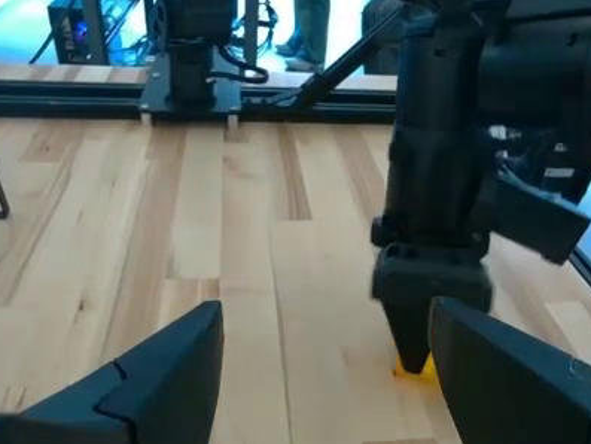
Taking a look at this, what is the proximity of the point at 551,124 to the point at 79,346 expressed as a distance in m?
0.315

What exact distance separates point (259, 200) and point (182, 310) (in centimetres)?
16.5

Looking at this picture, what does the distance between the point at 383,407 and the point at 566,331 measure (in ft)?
0.569

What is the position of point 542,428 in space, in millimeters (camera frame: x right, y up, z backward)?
(34, -29, -67)

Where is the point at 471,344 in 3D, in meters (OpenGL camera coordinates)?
(0.031, -0.022, -0.087)

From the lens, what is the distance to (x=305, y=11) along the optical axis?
291.5cm

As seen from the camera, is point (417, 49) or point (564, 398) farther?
point (417, 49)

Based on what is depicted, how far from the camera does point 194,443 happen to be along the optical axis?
0.267ft

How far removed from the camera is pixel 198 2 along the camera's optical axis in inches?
20.76

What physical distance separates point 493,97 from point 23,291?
351 millimetres

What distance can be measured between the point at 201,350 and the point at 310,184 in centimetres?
44.8

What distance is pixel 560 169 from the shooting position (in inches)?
28.93

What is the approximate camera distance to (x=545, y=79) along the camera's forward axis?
213mm

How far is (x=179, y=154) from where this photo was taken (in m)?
0.554

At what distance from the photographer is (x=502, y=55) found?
0.753 feet

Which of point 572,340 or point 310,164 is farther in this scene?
point 310,164

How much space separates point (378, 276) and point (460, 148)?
0.091 meters

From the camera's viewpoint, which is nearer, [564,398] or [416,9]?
[564,398]

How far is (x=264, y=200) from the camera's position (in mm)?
494

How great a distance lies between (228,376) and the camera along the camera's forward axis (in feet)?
1.050

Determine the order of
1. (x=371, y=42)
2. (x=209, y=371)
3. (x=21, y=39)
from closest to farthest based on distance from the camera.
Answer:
(x=209, y=371)
(x=371, y=42)
(x=21, y=39)

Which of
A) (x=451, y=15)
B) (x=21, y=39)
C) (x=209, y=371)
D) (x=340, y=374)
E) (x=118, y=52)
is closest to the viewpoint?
(x=209, y=371)

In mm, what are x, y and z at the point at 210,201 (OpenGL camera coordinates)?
(-86, 20, -483)
